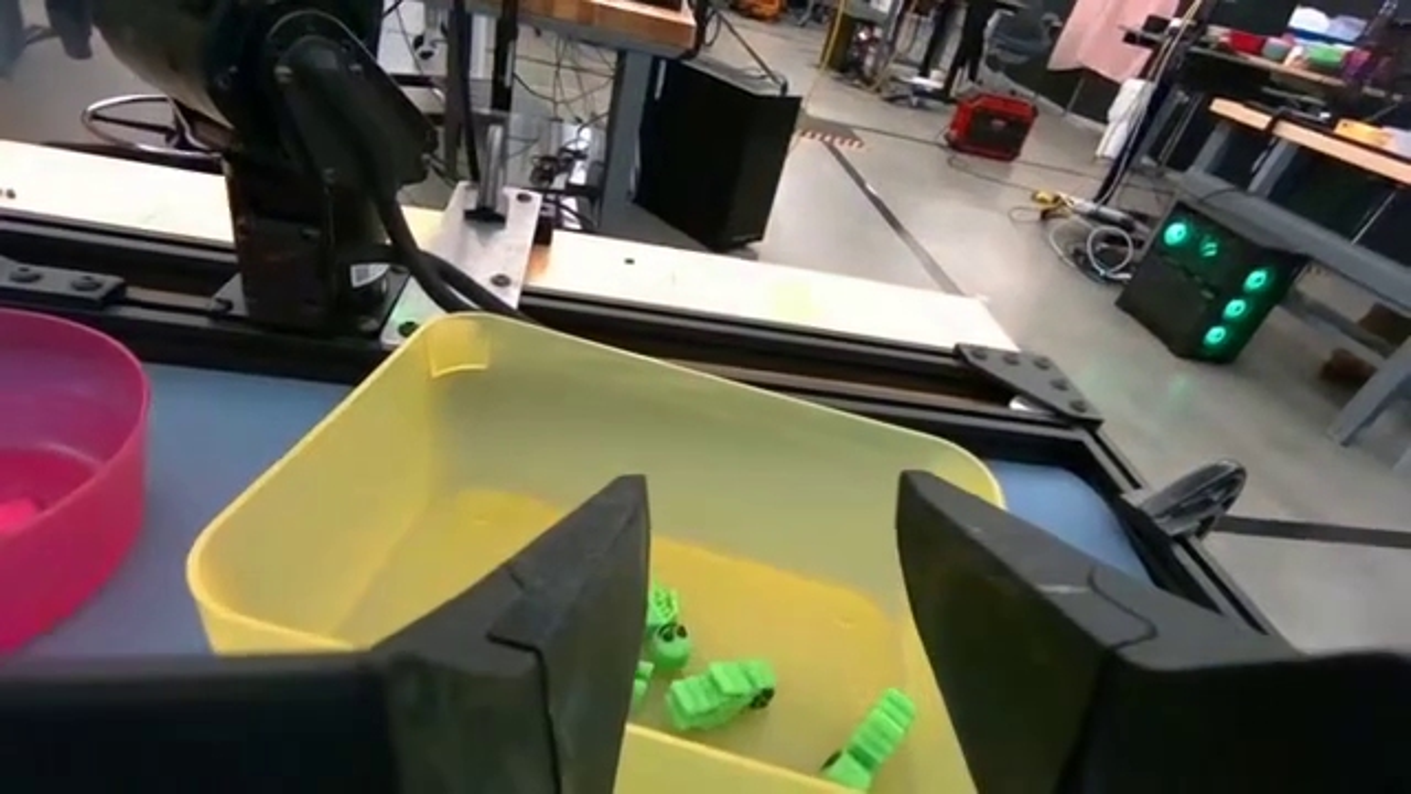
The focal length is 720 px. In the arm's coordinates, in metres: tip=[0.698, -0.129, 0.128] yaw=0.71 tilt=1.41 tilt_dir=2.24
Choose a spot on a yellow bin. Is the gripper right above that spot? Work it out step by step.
Yellow bin: at (331, 519)
Spot straight below the gripper: (693, 739)
Gap right in the picture ≈ -0.096 m
Gap up in the picture ≈ 0.064 m
Picture right, in the arm's axes = (cos(yaw), sin(yaw)) = (cos(0.71), sin(0.71)) = (0.758, 0.652)
Picture up, in the arm's axes = (-sin(yaw), cos(yaw)) = (-0.652, 0.758)
Move = gap right × picture right + gap up × picture up = -0.096 × (0.758, 0.652) + 0.064 × (-0.652, 0.758) = (-0.114, -0.014) m
Target = tip + move = (0.698, -0.129) + (-0.114, -0.014) = (0.584, -0.143) m
Length of the move = √((-0.114)² + (-0.014)²) = 0.115 m
Lined up (within 0.02 m)? 0.115 ≥ 0.02, so no
